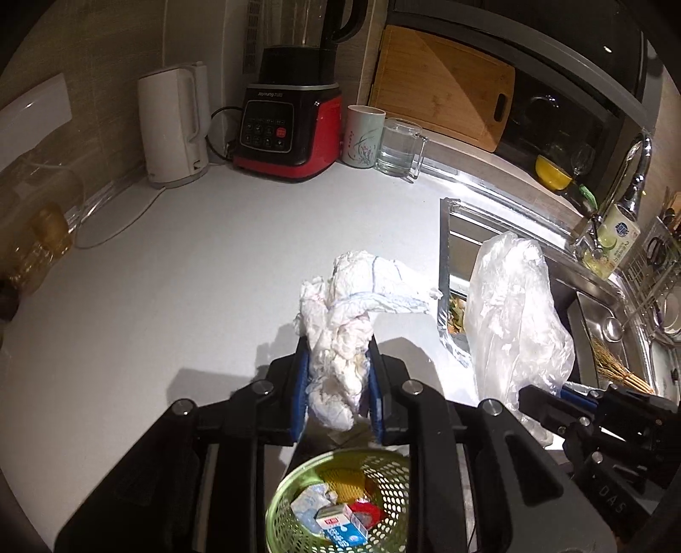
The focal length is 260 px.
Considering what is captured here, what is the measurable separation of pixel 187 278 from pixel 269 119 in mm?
324

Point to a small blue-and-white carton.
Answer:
(341, 525)

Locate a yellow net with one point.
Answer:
(345, 480)

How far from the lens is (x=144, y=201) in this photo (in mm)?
408

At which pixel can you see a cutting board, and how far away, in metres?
[438,84], 0.532 metres

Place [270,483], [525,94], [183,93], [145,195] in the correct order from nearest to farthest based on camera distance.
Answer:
[270,483] < [183,93] < [145,195] < [525,94]

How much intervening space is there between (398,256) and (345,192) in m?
0.183

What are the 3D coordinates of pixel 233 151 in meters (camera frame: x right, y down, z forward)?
(-0.220, -0.273, 0.489)

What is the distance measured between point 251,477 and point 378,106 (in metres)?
0.789

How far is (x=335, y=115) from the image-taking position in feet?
1.542

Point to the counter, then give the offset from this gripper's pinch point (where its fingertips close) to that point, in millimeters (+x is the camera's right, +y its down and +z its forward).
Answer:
(191,263), offset (-194, -53, 186)

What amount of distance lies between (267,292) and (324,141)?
13.58 inches

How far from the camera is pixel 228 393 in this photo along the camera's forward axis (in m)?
0.215

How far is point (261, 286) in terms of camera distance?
307mm

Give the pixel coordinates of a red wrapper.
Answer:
[366,512]

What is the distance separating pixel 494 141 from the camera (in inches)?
22.93

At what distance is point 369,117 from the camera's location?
47.0 cm

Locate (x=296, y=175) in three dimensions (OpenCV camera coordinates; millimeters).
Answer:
(-74, -195, 469)

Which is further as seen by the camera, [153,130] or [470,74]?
[470,74]

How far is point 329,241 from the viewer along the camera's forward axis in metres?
0.377

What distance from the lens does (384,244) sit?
0.389m

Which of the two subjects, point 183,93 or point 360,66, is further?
point 360,66
